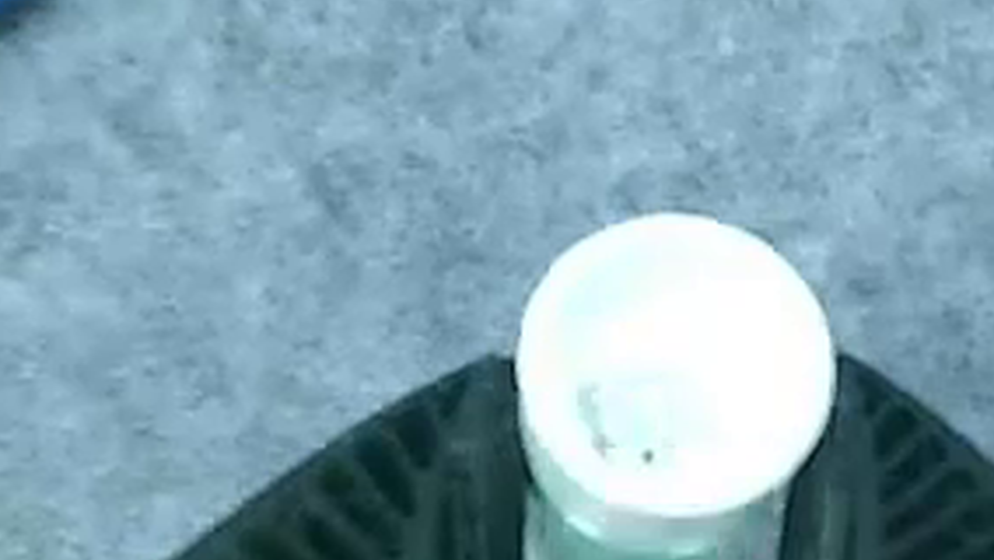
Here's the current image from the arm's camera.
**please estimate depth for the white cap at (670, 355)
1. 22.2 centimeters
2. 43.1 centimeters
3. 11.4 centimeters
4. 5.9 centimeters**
3.

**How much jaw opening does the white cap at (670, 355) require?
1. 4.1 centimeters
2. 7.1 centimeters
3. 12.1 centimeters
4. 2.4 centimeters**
4.

